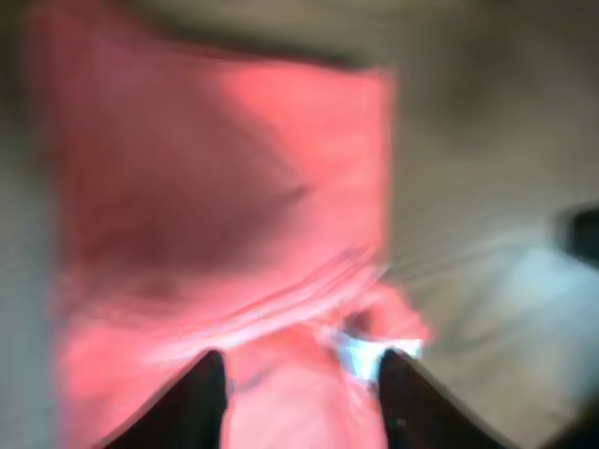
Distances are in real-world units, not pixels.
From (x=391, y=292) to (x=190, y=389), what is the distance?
206 mm

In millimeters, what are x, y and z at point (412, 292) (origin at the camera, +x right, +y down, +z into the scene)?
(75, 45, 268)

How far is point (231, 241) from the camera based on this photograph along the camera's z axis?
0.678ft

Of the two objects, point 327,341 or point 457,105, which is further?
point 457,105

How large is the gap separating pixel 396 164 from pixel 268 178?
0.087m

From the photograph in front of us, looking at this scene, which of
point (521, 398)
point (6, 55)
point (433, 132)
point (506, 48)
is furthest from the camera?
point (521, 398)

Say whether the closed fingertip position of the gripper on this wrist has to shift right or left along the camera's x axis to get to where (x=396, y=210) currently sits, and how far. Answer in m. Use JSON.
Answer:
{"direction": "right", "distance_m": 0.061}

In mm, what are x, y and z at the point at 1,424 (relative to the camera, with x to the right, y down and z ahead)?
(-130, 87, 176)

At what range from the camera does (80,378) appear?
0.608ft

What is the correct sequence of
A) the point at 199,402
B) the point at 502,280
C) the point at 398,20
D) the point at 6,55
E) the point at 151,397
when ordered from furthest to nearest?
the point at 502,280 → the point at 398,20 → the point at 151,397 → the point at 6,55 → the point at 199,402

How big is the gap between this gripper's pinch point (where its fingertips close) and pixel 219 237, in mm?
119

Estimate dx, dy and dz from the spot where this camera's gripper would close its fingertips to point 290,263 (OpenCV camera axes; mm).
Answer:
(-5, -13, 124)

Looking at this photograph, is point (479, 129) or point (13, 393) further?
point (479, 129)

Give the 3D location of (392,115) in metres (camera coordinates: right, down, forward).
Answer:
(0.057, -0.067, 0.246)

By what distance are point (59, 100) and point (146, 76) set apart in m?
0.038

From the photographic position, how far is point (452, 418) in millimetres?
61

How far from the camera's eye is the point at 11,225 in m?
0.170

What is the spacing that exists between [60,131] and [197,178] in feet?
0.200

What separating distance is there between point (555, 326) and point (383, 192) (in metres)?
0.221

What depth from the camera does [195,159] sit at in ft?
0.642

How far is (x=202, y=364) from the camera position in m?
0.081

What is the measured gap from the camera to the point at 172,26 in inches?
7.42

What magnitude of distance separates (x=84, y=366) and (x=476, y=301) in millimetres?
255

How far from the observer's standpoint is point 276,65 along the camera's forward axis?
207 mm

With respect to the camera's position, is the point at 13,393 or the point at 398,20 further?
the point at 398,20

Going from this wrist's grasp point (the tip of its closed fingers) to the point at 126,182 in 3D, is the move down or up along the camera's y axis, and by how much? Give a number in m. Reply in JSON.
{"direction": "up", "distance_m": 0.053}

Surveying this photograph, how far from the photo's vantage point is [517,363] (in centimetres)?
32.6
